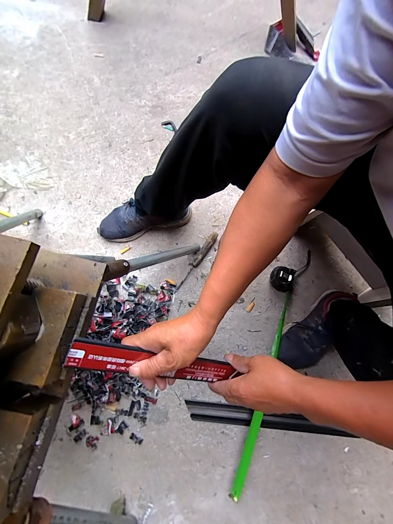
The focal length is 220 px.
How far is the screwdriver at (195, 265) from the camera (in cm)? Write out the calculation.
Edge pixels: (217, 232), (175, 291)
Real size across the view ≈ 22.2 cm
Size in the image = √((217 − 175)² + (291 − 232)²) = 72 px
Depth = focal length × real size / size in the image = 220 × 22.2 / 72 = 67.8 cm
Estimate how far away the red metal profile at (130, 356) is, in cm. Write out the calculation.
Edge pixels: (68, 350), (239, 374)
Real size across the view ≈ 26.9 cm
Size in the image = √((239 − 68)² + (374 − 350)²) = 173 px
Depth = focal length × real size / size in the image = 220 × 26.9 / 173 = 34.2 cm
